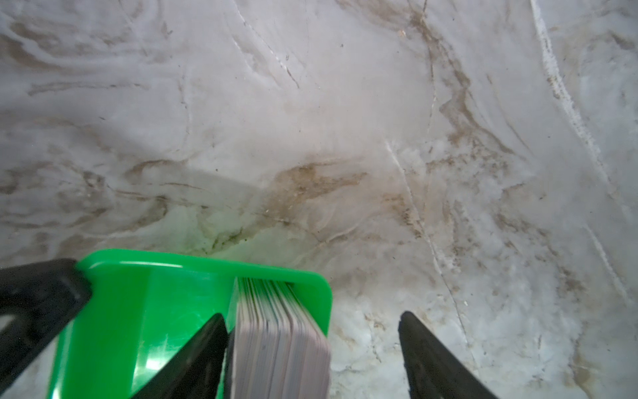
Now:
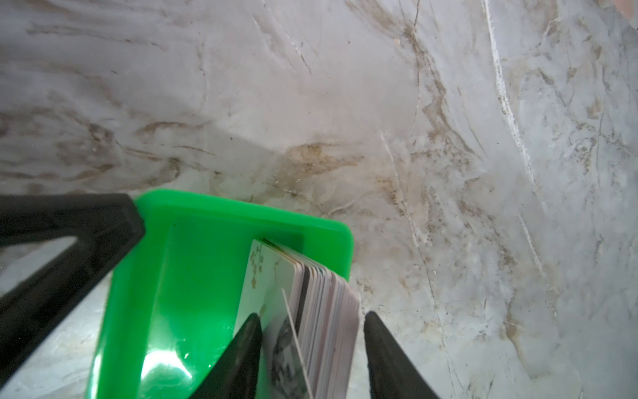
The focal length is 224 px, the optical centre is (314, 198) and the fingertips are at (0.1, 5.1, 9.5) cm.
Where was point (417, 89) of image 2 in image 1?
[432, 85]
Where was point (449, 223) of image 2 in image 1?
[483, 243]
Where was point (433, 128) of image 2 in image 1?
[455, 130]
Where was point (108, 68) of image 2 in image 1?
[97, 116]
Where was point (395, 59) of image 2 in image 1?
[400, 54]
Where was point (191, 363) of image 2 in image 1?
out of view
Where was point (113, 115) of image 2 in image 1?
[104, 161]
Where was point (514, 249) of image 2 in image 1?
[580, 271]
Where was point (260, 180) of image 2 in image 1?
[249, 211]
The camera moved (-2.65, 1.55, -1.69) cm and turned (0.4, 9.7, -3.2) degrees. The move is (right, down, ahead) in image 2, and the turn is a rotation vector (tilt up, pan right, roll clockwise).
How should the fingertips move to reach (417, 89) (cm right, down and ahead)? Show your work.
In image 1: (432, 85)
Lens distortion: small
With the camera's turn undone = (432, 85) rotated by (-0.4, -9.7, 3.2) degrees = (392, 100)
Shift in x = 392 − 417 = -25 px
Pixels from centre = 392 − 314 = 78 px
Depth = (focal length × move right − pixels from centre × move ahead) ÷ shift = (224 × (-2.65) − 78 × (-1.69)) ÷ (-25) = (-593.6 − (-131.82)) ÷ (-25) = -461.78 ÷ (-25) = 18.5 cm
Right of the camera ≈ 8.6 cm
Down from the camera ≈ -8.4 cm
Offset = (right, down, depth) − fingertips = (8.6, -8.4, 18.5) − (0.1, 5.1, 9.5) = (8.5, -13.5, 9.0) cm
Would closing now pinch that exact spot? no
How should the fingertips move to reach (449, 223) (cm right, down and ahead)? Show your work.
In image 1: (483, 243)
Lens distortion: small
With the camera's turn undone = (483, 243) rotated by (-0.4, -9.7, 3.2) degrees = (428, 247)
Shift in y = 247 − 223 = 24 px
Pixels from centre = 247 − 198 = 49 px
Depth = (focal length × move down − pixels from centre × move ahead) ÷ shift = (224 × 1.55 − 49 × (-1.69)) ÷ 24 = (347.2 − (-82.81)) ÷ 24 = 430.01 ÷ 24 = 17.9 cm
Right of the camera = (x − centre x) × depth ÷ focal length = (449 − 314) × 17.9 ÷ 224 = 10.8 cm
Down from the camera = (y − centre y) × depth ÷ focal length = (223 − 198) × 17.9 ÷ 224 = 2.0 cm
Offset = (right, down, depth) − fingertips = (10.8, 2.0, 17.9) − (0.1, 5.1, 9.5) = (10.7, -3.1, 8.4) cm
Would closing now pinch that exact spot? no
